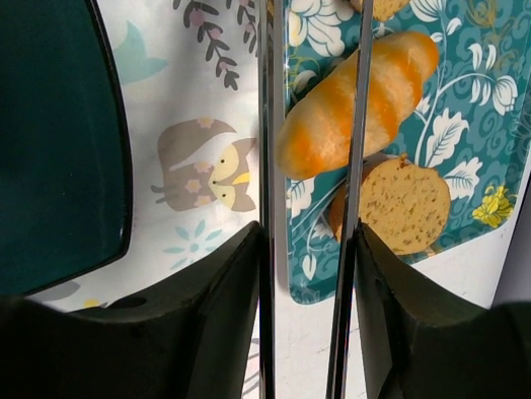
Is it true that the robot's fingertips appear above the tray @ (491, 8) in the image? no
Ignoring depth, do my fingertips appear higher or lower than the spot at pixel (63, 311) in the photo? higher
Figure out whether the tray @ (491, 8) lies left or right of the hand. right
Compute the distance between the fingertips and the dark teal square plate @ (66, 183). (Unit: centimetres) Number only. 11.7
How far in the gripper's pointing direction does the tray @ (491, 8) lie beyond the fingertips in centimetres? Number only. 21.8
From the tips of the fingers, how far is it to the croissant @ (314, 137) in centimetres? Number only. 8.1
